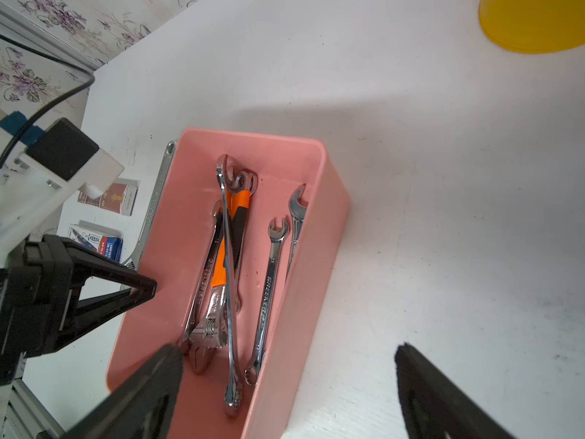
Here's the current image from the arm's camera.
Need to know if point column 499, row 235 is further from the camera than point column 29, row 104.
no
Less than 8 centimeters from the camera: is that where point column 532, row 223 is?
no
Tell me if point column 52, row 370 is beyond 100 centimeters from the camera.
no
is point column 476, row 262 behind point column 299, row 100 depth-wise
no
